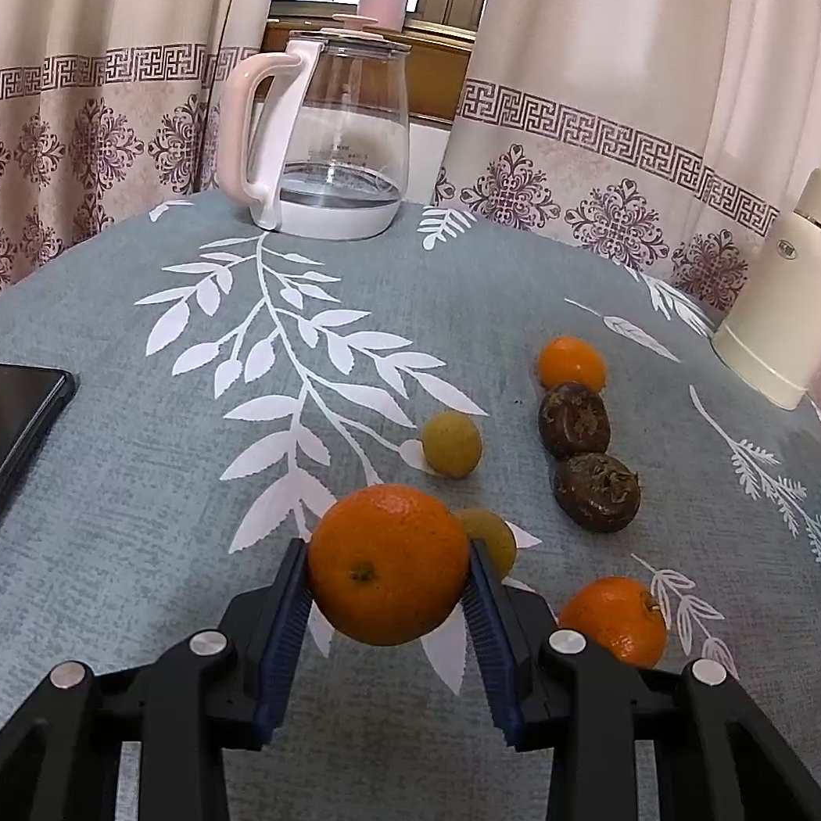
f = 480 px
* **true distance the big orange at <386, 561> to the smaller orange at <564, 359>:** 20.1 cm
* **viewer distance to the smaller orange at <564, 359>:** 25.8 cm
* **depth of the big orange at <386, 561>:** 10.0 cm
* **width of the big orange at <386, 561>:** 3.7 cm
